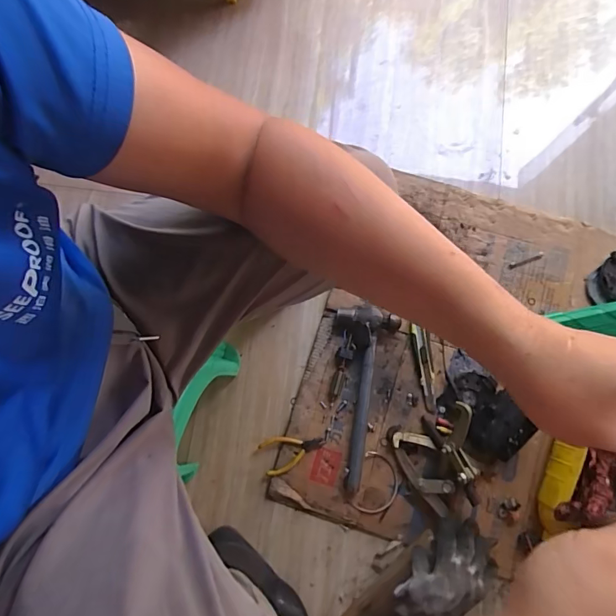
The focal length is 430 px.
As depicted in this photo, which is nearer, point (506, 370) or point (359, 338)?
point (506, 370)

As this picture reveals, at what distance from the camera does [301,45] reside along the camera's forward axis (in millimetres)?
1088

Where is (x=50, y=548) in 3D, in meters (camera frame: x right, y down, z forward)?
(-0.227, 0.213, 0.383)

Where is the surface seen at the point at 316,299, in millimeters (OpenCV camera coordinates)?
(17, -16, 838)

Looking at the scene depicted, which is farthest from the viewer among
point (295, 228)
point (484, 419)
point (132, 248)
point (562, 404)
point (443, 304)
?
point (484, 419)

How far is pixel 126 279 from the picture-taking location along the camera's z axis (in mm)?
448

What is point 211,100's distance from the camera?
287mm

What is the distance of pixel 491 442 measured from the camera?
0.746m

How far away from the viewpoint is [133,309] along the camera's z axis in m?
0.462

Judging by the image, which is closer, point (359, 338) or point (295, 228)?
point (295, 228)

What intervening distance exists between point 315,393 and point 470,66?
0.837m

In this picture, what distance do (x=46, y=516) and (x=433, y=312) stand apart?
1.271 feet

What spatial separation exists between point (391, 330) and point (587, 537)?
2.062 feet

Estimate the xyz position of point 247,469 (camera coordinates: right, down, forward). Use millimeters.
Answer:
(-111, 297, 789)

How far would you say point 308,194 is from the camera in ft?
0.955

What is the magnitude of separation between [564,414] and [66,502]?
0.423 m

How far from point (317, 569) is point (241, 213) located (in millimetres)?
686

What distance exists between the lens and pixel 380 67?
95.8cm

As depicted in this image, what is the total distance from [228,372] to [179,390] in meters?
0.236

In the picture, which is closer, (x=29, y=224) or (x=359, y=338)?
(x=29, y=224)

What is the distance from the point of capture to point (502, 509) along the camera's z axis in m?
0.771

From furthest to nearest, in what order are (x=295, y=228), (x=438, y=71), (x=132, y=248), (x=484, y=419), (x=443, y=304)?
1. (x=438, y=71)
2. (x=484, y=419)
3. (x=132, y=248)
4. (x=295, y=228)
5. (x=443, y=304)

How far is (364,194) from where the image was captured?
28.5cm
